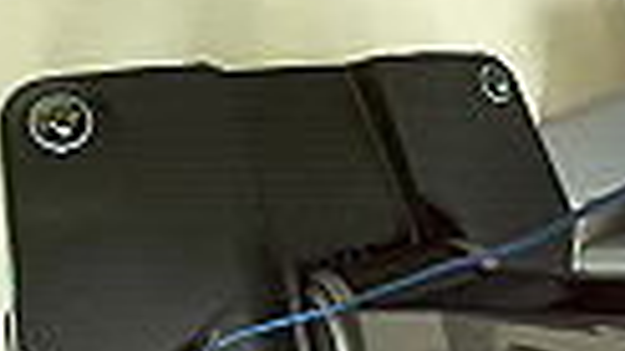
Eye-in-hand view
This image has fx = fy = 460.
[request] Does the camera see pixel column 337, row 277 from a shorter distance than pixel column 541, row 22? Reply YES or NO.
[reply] YES.
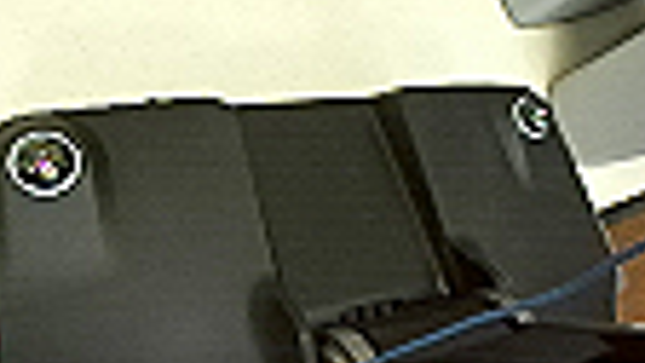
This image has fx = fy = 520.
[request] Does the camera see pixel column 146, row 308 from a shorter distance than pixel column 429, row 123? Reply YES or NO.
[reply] YES.
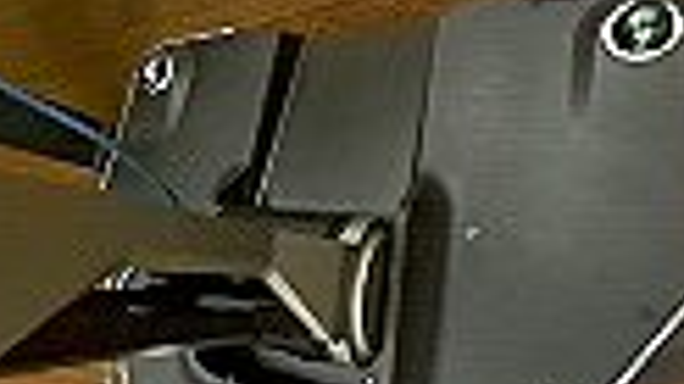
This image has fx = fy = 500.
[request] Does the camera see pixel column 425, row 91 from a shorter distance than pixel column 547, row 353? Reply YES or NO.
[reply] NO.
